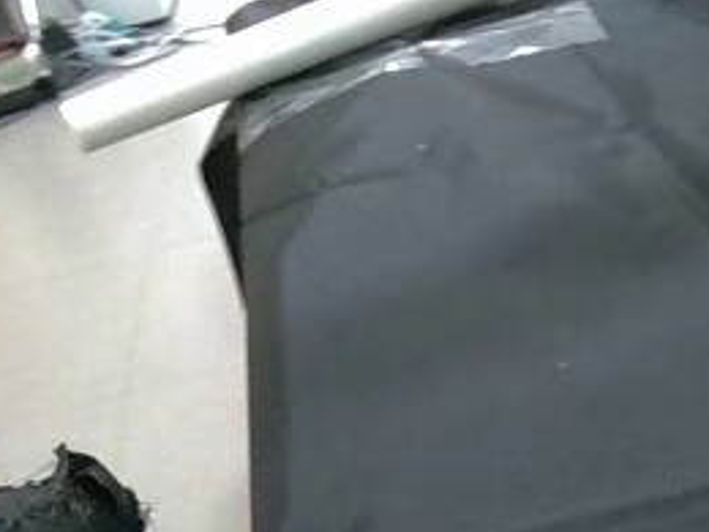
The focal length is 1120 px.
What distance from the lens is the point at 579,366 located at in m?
0.283

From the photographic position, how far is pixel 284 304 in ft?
1.138

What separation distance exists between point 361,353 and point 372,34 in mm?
306

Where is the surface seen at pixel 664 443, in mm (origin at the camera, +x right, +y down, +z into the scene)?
(71, 41, 249)

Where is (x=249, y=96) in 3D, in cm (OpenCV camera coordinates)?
(-5.2, -8.3, 57.3)

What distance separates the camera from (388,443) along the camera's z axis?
0.271m

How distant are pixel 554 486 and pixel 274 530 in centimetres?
6.5

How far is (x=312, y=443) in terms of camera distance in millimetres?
278

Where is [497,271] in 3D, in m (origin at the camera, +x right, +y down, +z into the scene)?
(0.044, 0.002, 0.337)

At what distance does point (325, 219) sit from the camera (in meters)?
0.397

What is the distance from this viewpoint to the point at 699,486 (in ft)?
0.768

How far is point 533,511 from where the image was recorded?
0.782ft

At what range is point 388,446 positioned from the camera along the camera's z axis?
270 millimetres

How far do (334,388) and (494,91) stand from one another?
21.8 centimetres

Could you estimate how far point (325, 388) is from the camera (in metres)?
0.298

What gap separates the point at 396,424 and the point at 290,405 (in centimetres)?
3.3
